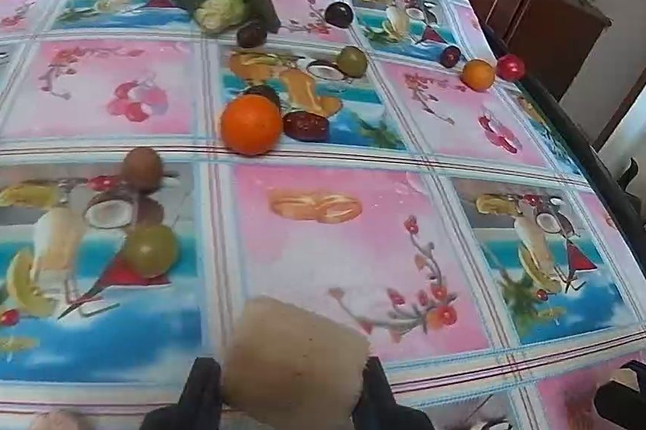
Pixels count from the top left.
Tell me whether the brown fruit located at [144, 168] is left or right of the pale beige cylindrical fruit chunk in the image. left
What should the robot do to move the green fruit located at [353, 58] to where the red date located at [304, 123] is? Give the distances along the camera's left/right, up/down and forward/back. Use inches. left by 1.7 inches, down by 3.0 inches, back by 2.5 inches
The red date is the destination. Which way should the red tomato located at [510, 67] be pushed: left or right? left
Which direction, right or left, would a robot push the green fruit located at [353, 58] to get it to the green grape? left
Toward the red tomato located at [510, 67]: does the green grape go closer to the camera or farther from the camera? farther
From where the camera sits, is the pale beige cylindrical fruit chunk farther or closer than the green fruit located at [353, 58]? closer
